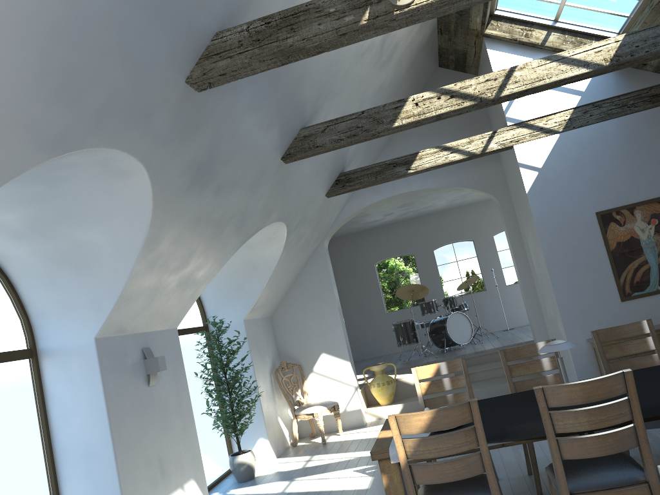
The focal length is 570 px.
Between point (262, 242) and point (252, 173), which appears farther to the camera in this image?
point (262, 242)

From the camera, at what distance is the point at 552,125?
673cm

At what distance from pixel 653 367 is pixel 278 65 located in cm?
325

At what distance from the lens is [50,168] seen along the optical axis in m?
3.23

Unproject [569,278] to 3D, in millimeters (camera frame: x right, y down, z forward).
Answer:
(2742, 351, 6545)

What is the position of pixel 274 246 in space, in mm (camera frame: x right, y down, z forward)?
(-681, -12, 6979)

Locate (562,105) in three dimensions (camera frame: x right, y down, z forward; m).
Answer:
(2.73, -1.67, 6.71)

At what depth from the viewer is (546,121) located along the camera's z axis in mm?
6756

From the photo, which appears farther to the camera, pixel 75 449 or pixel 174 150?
pixel 75 449

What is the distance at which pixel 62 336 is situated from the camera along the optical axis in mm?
4312

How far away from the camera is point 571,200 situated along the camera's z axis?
6.61m

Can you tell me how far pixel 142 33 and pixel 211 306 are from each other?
197 inches

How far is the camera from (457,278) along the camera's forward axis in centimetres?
1317

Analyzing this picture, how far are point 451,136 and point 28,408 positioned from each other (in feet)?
20.6

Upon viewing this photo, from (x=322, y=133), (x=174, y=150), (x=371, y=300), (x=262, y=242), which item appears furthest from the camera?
(x=371, y=300)

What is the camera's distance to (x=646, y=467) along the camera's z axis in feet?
9.06

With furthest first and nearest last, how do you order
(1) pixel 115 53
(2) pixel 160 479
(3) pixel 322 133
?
(3) pixel 322 133
(2) pixel 160 479
(1) pixel 115 53

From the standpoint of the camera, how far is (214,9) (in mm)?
3203

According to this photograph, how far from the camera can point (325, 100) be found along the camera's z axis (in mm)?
5371

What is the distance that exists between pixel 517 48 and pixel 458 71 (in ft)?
4.76

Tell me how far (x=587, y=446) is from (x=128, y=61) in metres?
2.96

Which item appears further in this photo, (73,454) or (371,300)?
(371,300)

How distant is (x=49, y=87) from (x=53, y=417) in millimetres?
2760
